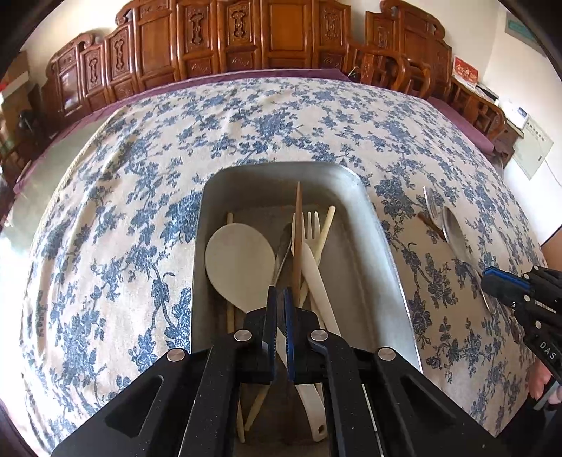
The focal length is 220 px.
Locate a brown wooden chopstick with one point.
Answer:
(298,225)

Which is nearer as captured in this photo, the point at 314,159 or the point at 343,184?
the point at 343,184

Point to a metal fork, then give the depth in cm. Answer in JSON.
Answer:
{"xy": [432, 207], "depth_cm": 21.7}

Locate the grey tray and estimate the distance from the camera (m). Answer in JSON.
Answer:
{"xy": [382, 253], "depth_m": 0.133}

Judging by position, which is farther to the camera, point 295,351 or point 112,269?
point 112,269

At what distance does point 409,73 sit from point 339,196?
0.72 metres

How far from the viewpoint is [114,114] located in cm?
37.9

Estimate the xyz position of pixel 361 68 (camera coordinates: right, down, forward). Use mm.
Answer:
(383, -809, 731)

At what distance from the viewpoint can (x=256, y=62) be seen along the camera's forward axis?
844 millimetres

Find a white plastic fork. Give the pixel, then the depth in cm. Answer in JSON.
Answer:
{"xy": [310, 241], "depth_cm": 16.5}

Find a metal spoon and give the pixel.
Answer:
(456, 235)

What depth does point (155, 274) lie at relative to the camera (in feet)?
0.56

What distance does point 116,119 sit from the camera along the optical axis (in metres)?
0.36

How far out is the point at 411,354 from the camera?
0.312ft

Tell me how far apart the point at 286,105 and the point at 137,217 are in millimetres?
317

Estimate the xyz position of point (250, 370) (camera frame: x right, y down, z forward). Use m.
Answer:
(-0.011, 0.047, 0.066)

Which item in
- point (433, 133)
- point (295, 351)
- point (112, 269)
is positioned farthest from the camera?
point (433, 133)

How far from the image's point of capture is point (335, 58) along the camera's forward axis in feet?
2.78

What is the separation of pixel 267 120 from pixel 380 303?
1.009ft

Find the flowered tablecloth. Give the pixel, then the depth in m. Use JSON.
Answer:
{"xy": [140, 210], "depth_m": 0.208}

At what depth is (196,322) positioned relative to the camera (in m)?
0.11

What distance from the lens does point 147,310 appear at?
151 mm

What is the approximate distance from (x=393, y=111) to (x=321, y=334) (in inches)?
20.19
